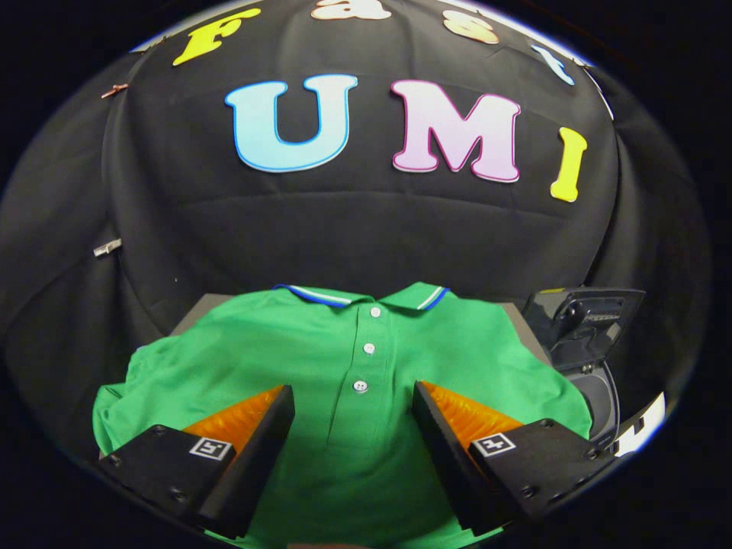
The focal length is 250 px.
### what's the real distance the black cloth wall at 348,229 to the spot at 546,188
Answer in meters.
0.677 metres

### what's the real distance the spot at 248,192 to the spot at 168,210
Answer in meters.
0.321 metres

### what's the real distance the spot at 330,191 to the spot at 435,142
Answer in meters.
0.325 metres

